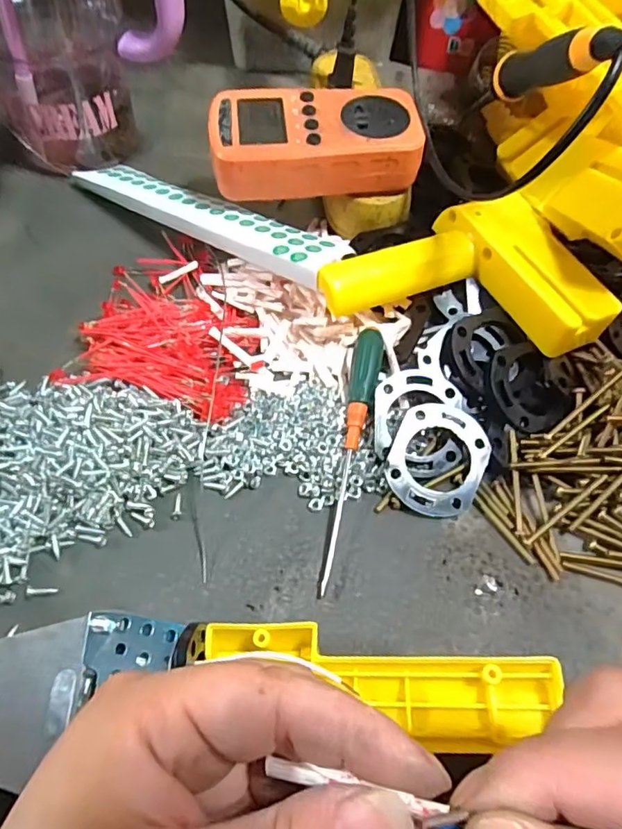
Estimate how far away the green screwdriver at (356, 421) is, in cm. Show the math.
Edges: (373, 327), (319, 597)
True size across the view ≈ 14.7 cm
Size in the image = √((373 - 319)² + (597 - 327)²) = 275 px
Focal length ≈ 530 px
Depth = focal length · true size / size in the image = 530 · 14.7 / 275 = 28.3 cm
